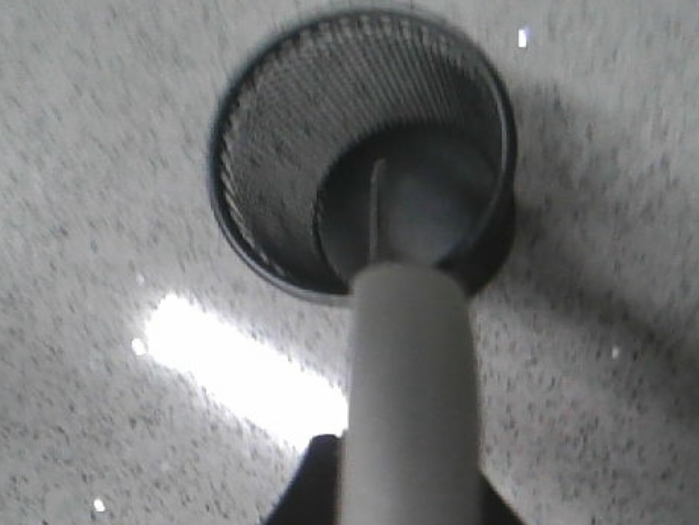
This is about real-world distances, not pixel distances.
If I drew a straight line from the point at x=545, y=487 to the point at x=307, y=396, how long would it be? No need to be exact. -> roughly 98 mm
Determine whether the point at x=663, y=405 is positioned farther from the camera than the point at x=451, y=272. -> yes
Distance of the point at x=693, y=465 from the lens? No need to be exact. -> roughly 260 mm
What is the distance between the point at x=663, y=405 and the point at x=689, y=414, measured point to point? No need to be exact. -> roughly 9 mm
